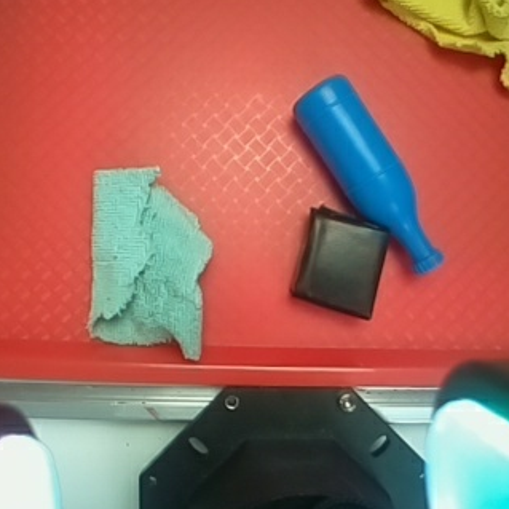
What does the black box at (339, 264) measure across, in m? 0.041 m
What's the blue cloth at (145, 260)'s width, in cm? 6.0 cm
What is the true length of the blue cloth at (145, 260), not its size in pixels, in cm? 9.2 cm
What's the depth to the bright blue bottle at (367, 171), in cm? 26.5 cm
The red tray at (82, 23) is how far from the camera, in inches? 11.6 in
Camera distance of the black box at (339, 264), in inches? 10.5 in
